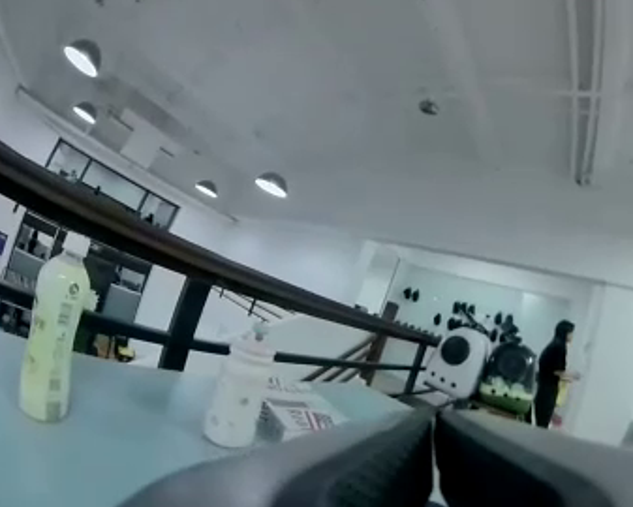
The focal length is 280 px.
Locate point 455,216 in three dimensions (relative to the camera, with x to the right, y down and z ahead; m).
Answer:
(1.846, -0.534, 3.527)

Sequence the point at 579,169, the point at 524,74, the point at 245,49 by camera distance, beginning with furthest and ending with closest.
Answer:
the point at 245,49
the point at 579,169
the point at 524,74

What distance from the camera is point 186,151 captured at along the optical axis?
6253mm

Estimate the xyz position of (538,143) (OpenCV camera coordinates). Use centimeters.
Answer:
(253.0, -143.5, 258.7)

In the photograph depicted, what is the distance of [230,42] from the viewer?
135.42 inches

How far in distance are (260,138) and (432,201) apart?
3.276m

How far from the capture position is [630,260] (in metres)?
1.826

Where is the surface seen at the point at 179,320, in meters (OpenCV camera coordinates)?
(-0.352, 0.159, 0.738)

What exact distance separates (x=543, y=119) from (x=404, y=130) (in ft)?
6.106

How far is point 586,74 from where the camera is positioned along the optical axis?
1465 millimetres

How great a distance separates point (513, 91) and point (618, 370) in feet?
10.766

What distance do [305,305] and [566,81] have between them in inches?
117.83

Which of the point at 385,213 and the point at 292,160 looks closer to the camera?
the point at 385,213

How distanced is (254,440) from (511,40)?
3.132 m

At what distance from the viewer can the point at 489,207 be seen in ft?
10.606

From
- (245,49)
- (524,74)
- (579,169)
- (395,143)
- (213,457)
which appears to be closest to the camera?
(213,457)

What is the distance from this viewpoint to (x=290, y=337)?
2944mm

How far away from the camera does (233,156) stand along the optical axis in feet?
19.612

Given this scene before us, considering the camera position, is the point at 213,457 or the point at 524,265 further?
the point at 524,265

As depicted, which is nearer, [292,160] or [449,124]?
[449,124]

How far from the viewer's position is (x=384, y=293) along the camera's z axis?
5.446 metres

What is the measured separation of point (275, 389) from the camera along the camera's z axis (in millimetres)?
628

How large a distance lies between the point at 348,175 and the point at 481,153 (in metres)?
2.414
